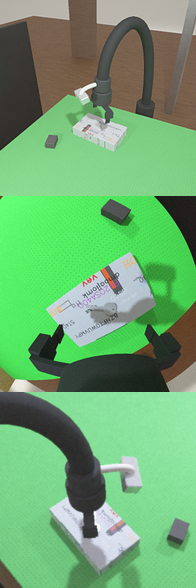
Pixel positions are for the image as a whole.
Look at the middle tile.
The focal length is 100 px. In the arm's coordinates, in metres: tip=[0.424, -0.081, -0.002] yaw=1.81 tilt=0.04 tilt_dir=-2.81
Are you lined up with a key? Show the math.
Key: at (105, 308)
Going straight down, the gripper lands at: (103, 311)
Error right in the picture ≈ 0.003 m
Error up in the picture ≈ 0.009 m
Picture right, in the arm's axes = (cos(yaw), sin(yaw)) = (cos(1.81), sin(1.81)) = (-0.237, 0.972)
Picture up, in the arm's axes = (-sin(yaw), cos(yaw)) = (-0.972, -0.237)
Move = error right * picture right + error up * picture up = 0.003 * (-0.237, 0.972) + 0.009 * (-0.972, -0.237) = (-0.009, 0.001) m
New position = tip + move = (0.424, -0.081) + (-0.009, 0.001) = (0.415, -0.080) m
Distance to move = sqrt((-0.009)^2 + 0.001^2) = 0.009 m
Lined up (within 0.02 m)? 0.009 < 0.02, so yes
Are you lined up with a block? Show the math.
Block: at (115, 211)
Going straight down, the gripper lands at: (103, 311)
Error right in the picture ≈ 0.020 m
Error up in the picture ≈ 0.190 m
Picture right, in the arm's axes = (cos(yaw), sin(yaw)) = (cos(1.81), sin(1.81)) = (-0.237, 0.972)
Picture up, in the arm's axes = (-sin(yaw), cos(yaw)) = (-0.972, -0.237)
Move = error right * picture right + error up * picture up = 0.020 * (-0.237, 0.972) + 0.190 * (-0.972, -0.237) = (-0.189, -0.026) m
New position = tip + move = (0.424, -0.081) + (-0.189, -0.026) = (0.235, -0.107) m
Distance to move = sqrt((-0.189)^2 + (-0.026)^2) = 0.191 m
Lined up (within 0.02 m)? 0.191 >= 0.02, so no
